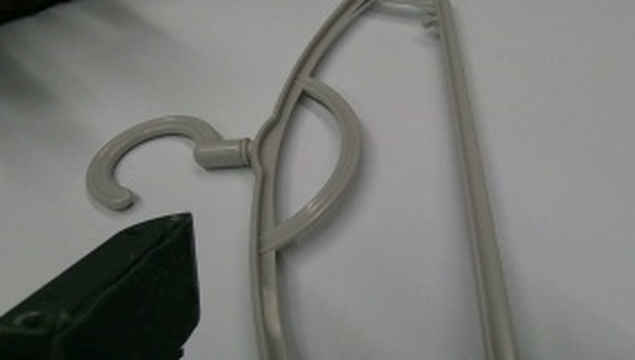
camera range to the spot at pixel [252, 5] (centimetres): 36.8
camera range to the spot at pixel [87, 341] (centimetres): 6.2
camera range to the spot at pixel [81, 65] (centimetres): 33.1
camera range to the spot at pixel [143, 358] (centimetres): 7.3
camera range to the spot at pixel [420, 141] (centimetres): 24.7
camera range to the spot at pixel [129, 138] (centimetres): 27.3
